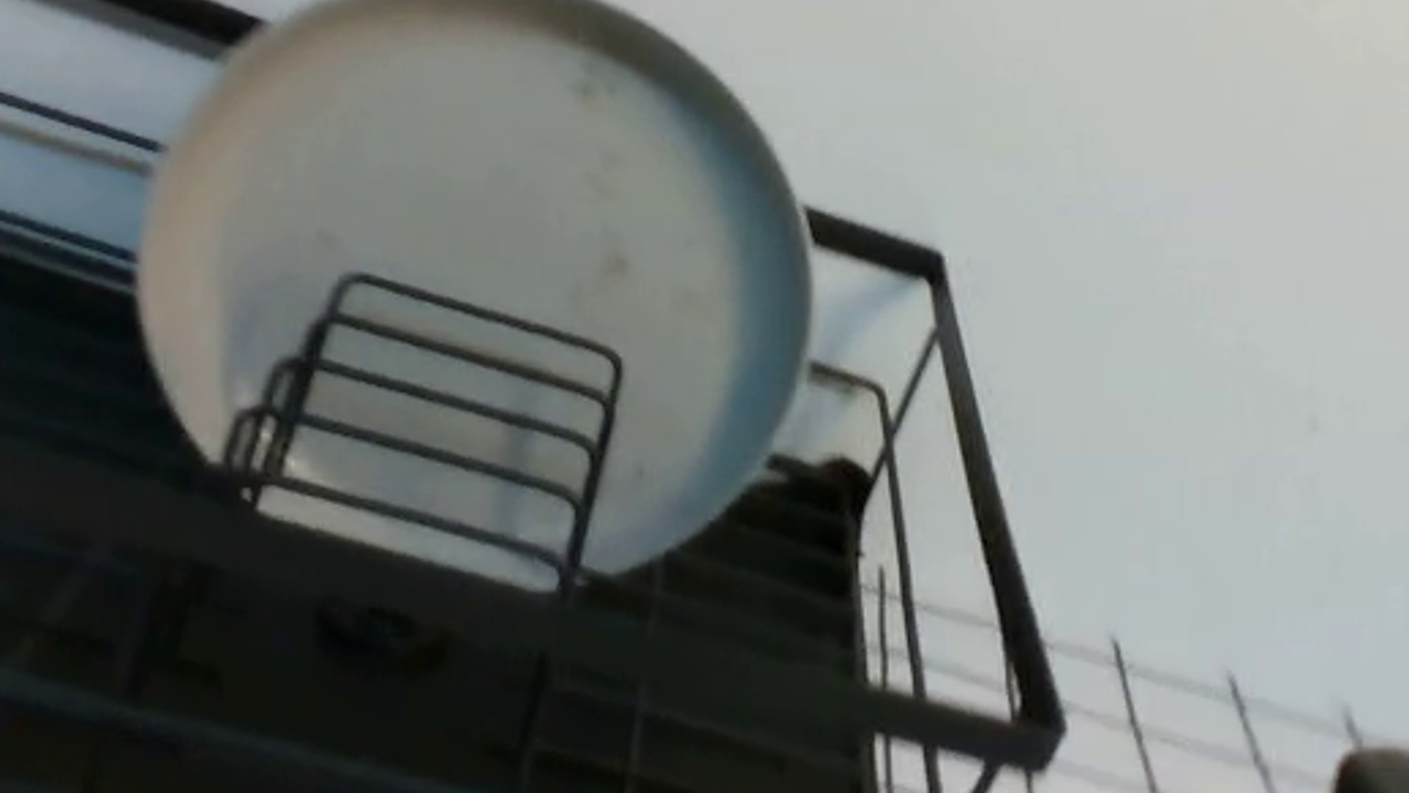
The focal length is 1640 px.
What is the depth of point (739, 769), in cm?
40.8
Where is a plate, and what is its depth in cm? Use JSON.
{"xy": [489, 143], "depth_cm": 43.4}
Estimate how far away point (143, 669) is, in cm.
37.3
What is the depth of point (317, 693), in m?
0.39
